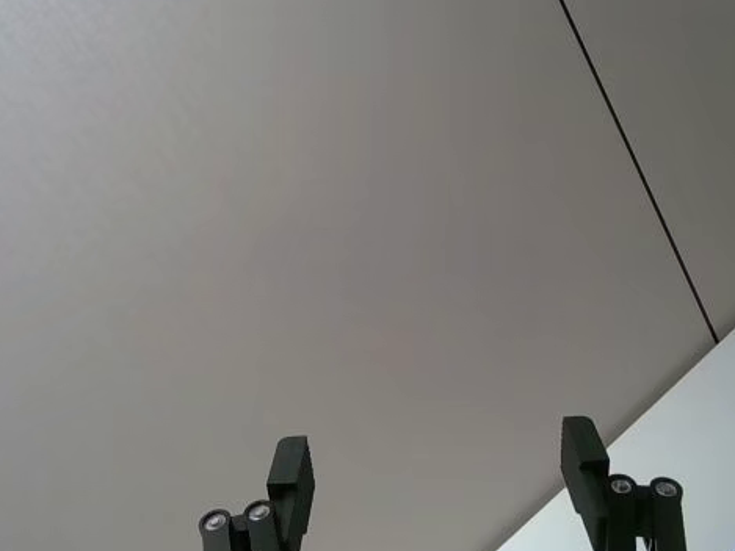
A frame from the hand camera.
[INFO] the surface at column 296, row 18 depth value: 41.0 centimeters
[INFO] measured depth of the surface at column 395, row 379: 46.1 centimeters
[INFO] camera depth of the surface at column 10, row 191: 37.0 centimeters
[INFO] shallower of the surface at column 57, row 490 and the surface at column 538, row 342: The surface at column 57, row 490
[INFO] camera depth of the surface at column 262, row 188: 41.5 centimeters
